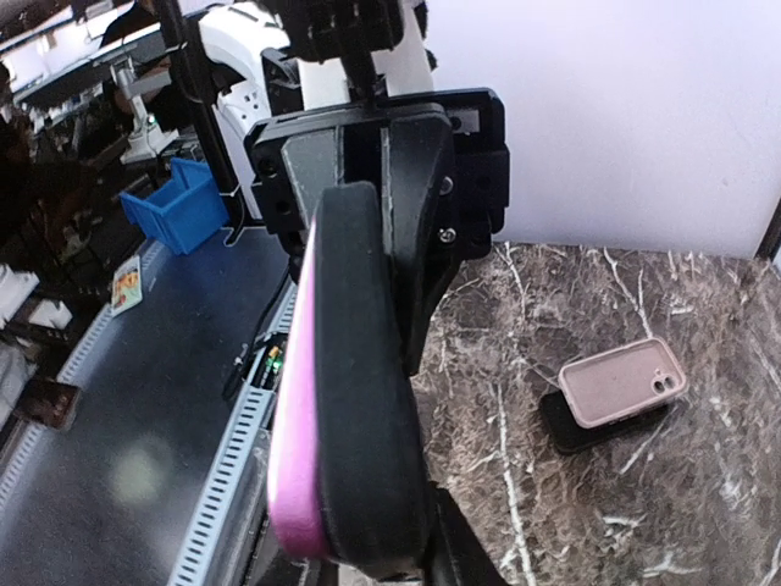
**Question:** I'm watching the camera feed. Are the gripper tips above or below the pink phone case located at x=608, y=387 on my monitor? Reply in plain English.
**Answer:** In the image, the gripper tips are below the pink phone case located at x=608, y=387.

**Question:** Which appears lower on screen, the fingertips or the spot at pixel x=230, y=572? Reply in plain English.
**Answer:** The spot at pixel x=230, y=572 is lower in the photo.

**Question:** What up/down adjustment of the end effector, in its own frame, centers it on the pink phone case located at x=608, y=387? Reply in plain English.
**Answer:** In the gripper's own frame, the vertical correction needed to align with the pink phone case located at x=608, y=387 is 7.0 inches down.

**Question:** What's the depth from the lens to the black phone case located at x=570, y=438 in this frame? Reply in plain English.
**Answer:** 15.3 inches.

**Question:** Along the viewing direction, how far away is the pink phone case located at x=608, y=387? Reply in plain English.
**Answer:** 15.9 inches from the camera.

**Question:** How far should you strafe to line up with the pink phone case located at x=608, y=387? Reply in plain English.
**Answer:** Approximately 9.8 inches right.

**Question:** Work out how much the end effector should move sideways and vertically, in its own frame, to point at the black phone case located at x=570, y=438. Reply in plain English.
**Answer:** The sideways and vertical offset from the gripper's axis to the black phone case located at x=570, y=438 is 7.8 inches right and 8.5 inches down.

